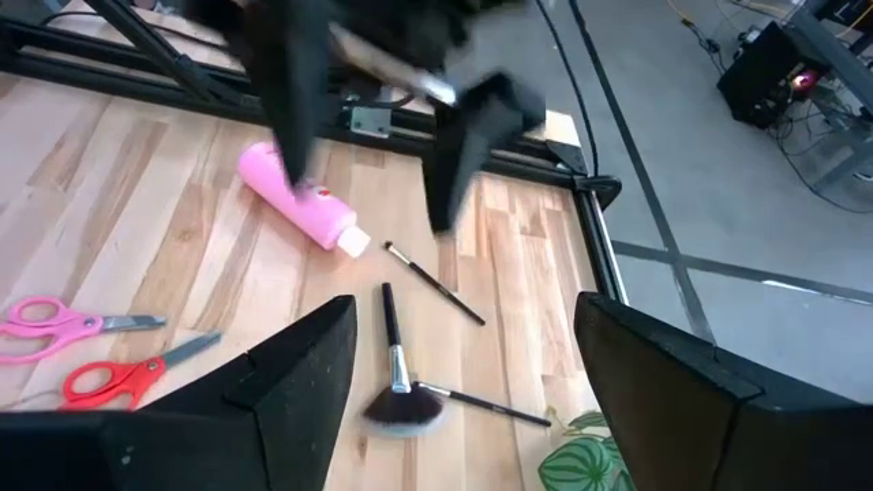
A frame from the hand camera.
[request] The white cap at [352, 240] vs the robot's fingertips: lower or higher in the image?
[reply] higher
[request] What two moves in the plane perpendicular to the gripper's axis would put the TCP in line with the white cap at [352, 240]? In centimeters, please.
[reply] 9.5 left, 10.3 down
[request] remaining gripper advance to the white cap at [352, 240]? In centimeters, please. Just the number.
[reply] 33.2
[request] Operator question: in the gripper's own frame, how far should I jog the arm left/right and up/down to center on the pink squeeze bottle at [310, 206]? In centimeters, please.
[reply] 13.8 left, 7.0 down
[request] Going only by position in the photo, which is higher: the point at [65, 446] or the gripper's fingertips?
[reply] the gripper's fingertips
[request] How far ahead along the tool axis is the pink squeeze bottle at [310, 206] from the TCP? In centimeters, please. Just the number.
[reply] 34.3
